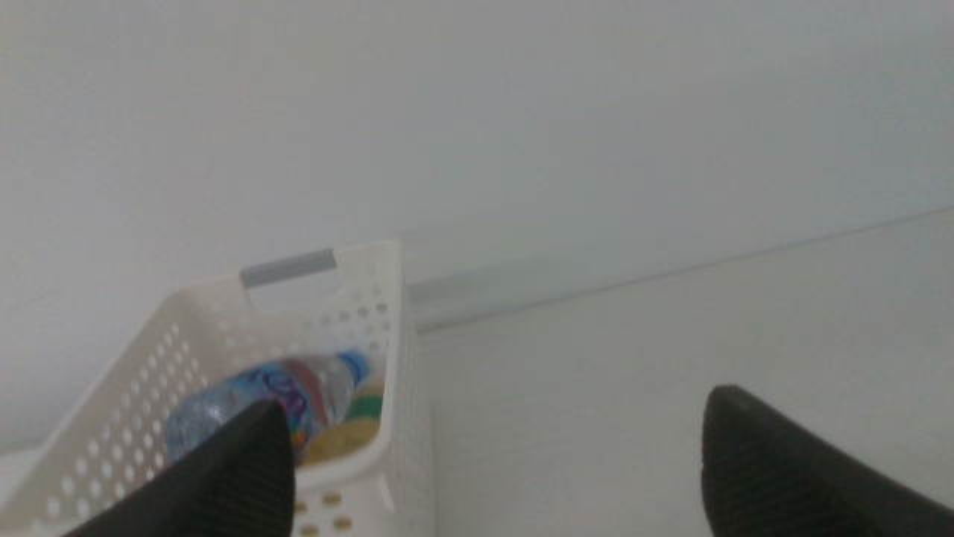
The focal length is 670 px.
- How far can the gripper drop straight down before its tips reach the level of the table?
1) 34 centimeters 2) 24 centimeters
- 2)
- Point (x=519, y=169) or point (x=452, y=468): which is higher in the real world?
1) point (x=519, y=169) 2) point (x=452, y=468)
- 1)
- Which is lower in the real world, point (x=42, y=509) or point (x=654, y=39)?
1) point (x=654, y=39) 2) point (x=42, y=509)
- 2)
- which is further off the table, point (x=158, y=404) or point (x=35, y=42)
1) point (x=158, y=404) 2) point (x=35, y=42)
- 2)
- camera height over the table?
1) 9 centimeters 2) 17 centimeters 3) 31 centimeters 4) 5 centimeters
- 3)
